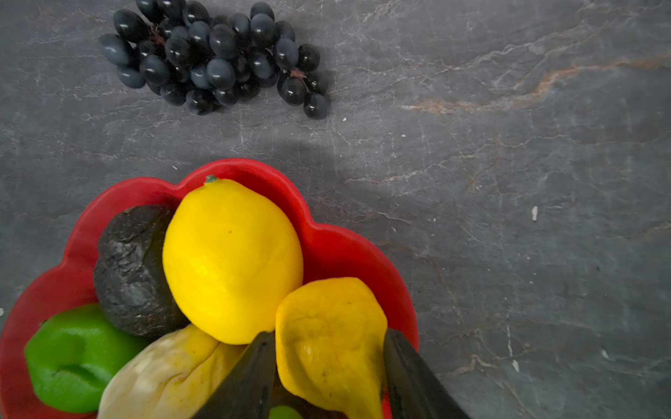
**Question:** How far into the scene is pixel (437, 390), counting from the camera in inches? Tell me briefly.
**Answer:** Around 2.5 inches.

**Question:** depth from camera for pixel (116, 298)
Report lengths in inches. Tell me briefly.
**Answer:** About 5.0 inches from the camera.

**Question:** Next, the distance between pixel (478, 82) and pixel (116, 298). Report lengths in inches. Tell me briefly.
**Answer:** About 10.5 inches, straight-line.

